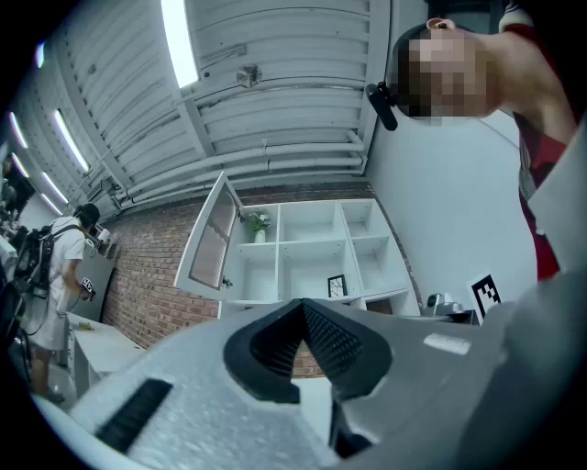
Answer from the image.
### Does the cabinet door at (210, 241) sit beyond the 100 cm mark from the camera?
No.

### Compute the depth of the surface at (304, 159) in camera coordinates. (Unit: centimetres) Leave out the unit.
129.6

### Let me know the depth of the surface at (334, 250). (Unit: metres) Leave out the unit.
0.874

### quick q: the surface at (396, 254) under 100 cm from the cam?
Yes.

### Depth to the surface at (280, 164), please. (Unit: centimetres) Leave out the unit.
130.9

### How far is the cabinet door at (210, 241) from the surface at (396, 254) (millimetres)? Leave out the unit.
993

